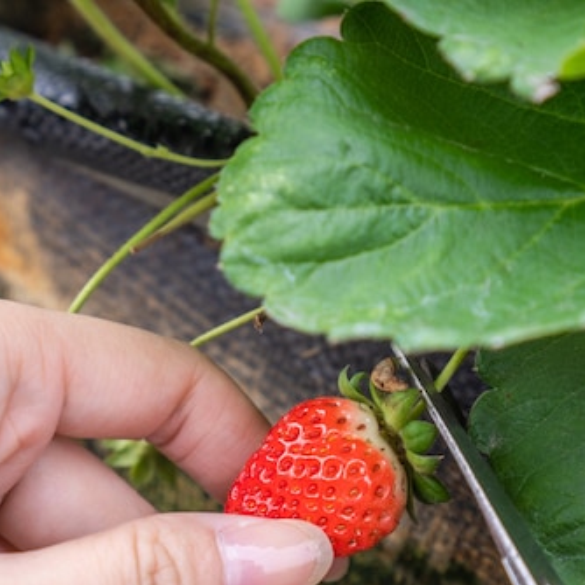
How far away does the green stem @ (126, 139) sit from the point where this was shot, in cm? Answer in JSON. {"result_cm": 38.2}
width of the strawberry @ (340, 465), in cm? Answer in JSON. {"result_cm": 2.8}
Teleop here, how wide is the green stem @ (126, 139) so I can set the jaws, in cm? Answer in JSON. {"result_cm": 0.2}
